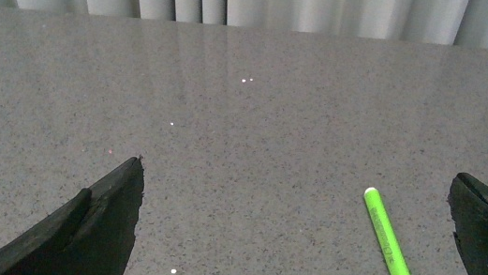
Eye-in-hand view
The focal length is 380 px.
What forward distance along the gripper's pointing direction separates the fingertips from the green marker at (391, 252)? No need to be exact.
About 13 cm.

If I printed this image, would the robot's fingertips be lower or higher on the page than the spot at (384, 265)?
In the image, the robot's fingertips appear higher than the spot at (384, 265).

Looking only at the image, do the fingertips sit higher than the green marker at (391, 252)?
Yes.

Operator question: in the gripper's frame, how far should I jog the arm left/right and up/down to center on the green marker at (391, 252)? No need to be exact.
Move the gripper 10 cm right and 20 cm down.

